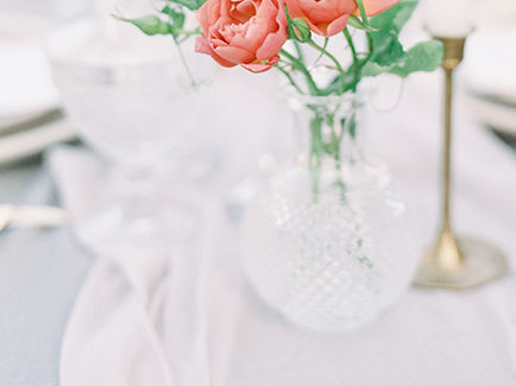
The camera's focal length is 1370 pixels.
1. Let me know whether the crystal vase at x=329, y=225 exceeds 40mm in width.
Yes.
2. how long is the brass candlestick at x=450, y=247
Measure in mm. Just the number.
131
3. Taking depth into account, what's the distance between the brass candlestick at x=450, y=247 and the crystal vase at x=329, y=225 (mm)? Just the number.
93
